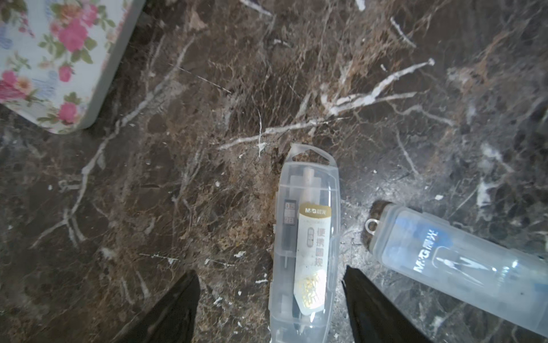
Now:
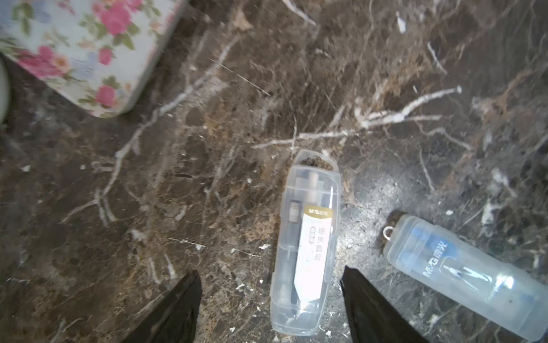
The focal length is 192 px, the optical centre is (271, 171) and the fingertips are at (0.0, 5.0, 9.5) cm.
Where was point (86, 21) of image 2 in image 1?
[45, 41]
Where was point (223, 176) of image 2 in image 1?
[190, 182]
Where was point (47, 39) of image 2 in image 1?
[10, 64]
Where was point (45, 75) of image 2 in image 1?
[6, 98]
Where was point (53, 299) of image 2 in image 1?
[27, 330]
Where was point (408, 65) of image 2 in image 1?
[373, 43]
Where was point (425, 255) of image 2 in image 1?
[414, 247]
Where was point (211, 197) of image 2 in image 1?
[179, 206]
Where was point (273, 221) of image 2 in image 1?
[246, 225]
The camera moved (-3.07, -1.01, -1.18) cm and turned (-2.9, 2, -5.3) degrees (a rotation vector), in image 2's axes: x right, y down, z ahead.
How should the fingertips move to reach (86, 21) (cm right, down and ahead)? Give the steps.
Same point in image 1: (45, 41)
Lens distortion: small
Corrected for the turn = (45, 41) rotated by (2.9, -2, 5.3) degrees = (33, -3)
Parallax in x = 33 - 86 = -53 px
Pixels from centre = 33 - 271 = -238 px
Depth = (focal length * move right - pixels from centre * move ahead) / parallax = (192 * (-3.07) - (-238) * (-1.18)) / (-53) = (-589.44 - 280.84) / (-53) = -870.28 / (-53) = 16.4 cm
Right of the camera ≈ -15.9 cm
Down from the camera ≈ -12.1 cm
From the fingertips = (right, down, depth) - fingertips = (-15.9, -12.1, 16.4) - (0.0, 5.0, 9.5) = (-15.9, -17.1, 6.9) cm
Between the fingers? no
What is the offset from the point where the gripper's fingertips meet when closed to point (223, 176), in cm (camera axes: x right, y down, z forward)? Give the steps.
Same point in image 1: (190, 182)
Lens distortion: small
Corrected for the turn = (190, 182) rotated by (2.9, -2, 5.3) degrees = (182, 164)
Parallax in x = 182 - 223 = -41 px
Pixels from centre = 182 - 271 = -89 px
Depth = (focal length * move right - pixels from centre * move ahead) / parallax = (192 * (-3.07) - (-89) * (-1.18)) / (-41) = (-589.44 - 105.02) / (-41) = -694.46 / (-41) = 16.9 cm
Right of the camera = (x - centre x) * depth / focal length = (223 - 271) * 16.9 / 192 = -4.2 cm
Down from the camera = (y - centre y) * depth / focal length = (176 - 171) * 16.9 / 192 = 0.4 cm
From the fingertips = (right, down, depth) - fingertips = (-4.2, 0.4, 16.9) - (0.0, 5.0, 9.5) = (-4.2, -4.6, 7.4) cm
Between the fingers? no
